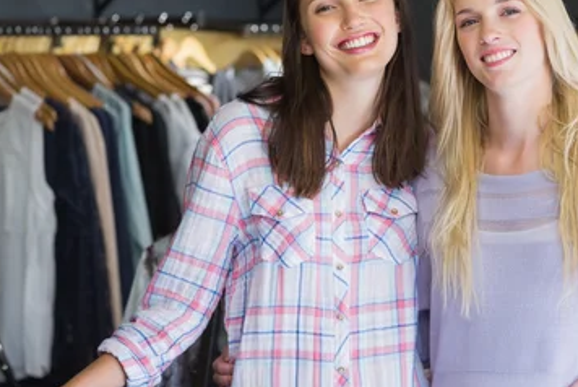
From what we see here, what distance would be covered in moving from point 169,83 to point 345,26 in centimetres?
268

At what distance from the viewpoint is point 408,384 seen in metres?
2.48

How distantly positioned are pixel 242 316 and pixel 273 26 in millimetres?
3533

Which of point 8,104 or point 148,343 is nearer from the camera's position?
point 148,343

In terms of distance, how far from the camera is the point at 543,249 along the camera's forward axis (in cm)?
242

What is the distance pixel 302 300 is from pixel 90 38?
3075 mm

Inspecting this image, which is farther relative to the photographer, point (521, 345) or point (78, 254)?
point (78, 254)

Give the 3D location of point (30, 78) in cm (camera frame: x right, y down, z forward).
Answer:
(-75, -33, 483)

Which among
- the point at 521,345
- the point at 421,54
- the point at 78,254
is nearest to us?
the point at 521,345

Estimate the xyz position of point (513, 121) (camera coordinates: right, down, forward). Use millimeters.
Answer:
(345, -111, 2529)

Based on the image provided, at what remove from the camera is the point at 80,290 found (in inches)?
180

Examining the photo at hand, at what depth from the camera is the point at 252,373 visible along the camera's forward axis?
245cm

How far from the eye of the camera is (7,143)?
4.64m

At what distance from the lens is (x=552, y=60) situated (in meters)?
2.50

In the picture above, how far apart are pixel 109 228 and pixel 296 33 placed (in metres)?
2.15

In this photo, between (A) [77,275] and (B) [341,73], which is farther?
(A) [77,275]

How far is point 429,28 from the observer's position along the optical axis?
6479 millimetres

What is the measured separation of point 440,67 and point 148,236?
2297 millimetres

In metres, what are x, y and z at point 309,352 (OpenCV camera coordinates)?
(0.03, 0.23, 2.43)

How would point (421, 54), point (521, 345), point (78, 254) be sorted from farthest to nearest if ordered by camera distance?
point (421, 54)
point (78, 254)
point (521, 345)

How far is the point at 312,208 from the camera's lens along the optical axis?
2503mm

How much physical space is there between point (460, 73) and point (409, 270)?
1.08 feet

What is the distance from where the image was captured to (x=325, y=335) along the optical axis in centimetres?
243
